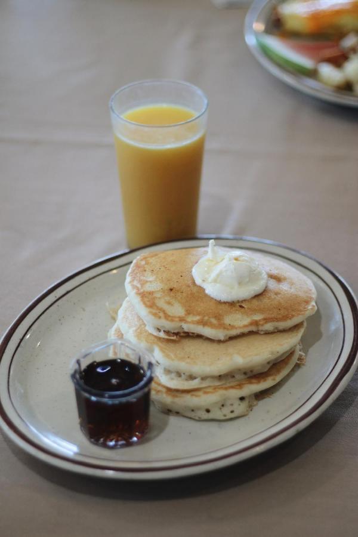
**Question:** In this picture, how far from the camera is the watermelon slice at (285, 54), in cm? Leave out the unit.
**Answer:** 89.6

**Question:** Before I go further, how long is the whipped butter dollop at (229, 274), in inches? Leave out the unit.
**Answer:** 1.9

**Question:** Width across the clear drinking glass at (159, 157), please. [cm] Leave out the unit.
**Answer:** 6.6

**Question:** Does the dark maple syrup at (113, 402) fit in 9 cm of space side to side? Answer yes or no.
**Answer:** Yes

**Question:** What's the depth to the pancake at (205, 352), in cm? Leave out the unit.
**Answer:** 55.9

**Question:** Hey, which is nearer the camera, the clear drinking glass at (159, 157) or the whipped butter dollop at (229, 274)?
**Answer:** whipped butter dollop

